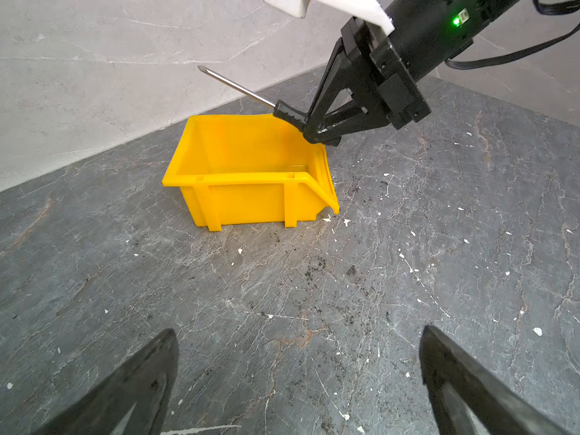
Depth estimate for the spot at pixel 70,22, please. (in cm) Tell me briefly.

Around 32.3 centimetres.

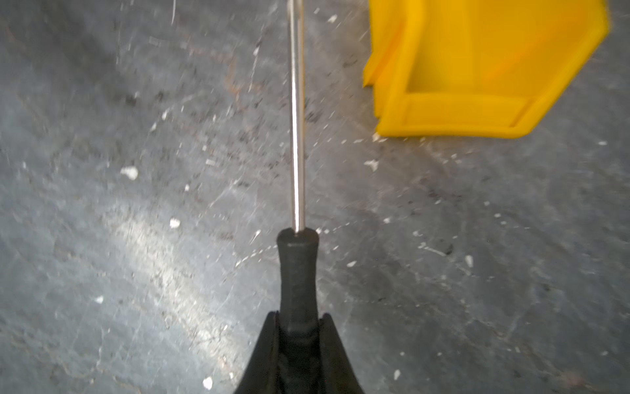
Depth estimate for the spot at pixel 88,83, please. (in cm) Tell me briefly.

Around 18.0 centimetres.

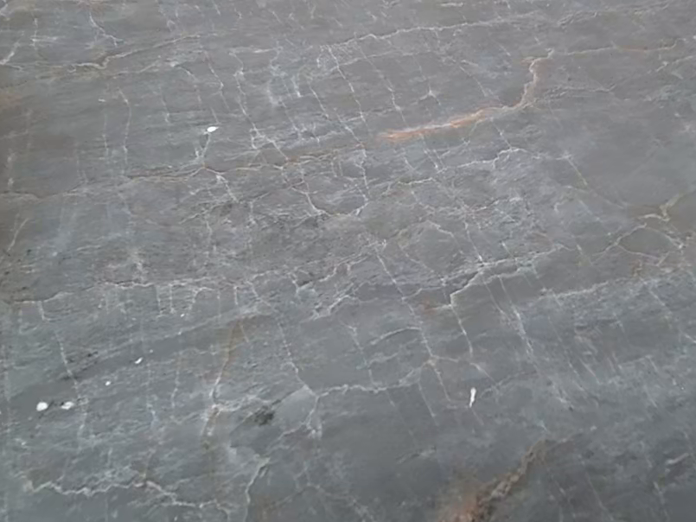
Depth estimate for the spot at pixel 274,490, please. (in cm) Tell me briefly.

Around 18.6 centimetres.

